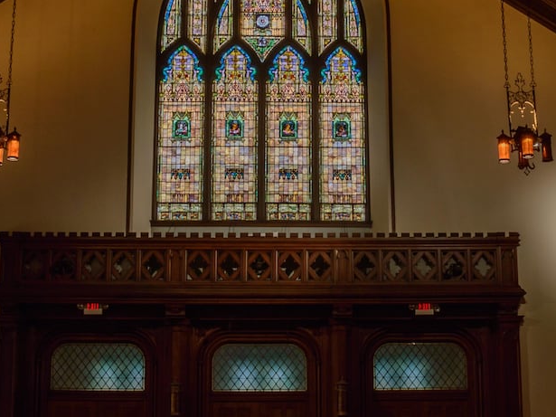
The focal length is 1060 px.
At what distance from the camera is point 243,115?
16.8 m

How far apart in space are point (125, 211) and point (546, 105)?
21.8 ft

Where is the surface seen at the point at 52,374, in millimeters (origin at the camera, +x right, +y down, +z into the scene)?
(-3283, 2408, 15481)

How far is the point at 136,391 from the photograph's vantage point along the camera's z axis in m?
15.4

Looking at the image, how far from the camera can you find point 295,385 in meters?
15.5

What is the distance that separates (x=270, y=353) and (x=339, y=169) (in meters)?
3.08

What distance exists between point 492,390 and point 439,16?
19.1ft

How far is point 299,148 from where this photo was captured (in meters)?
16.7

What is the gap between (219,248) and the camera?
50.5ft

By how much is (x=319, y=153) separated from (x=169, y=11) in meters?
3.39

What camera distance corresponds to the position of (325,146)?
16.7 meters

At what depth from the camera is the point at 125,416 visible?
50.2ft

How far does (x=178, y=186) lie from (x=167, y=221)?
2.03 feet

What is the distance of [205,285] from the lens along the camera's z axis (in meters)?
15.2

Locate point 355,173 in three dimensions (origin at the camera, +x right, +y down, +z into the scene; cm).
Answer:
(121, -55, 1658)

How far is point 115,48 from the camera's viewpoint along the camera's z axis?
16.5 meters

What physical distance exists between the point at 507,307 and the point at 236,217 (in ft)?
14.0

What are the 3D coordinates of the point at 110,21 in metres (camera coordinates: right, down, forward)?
(-2.64, -2.96, 16.62)
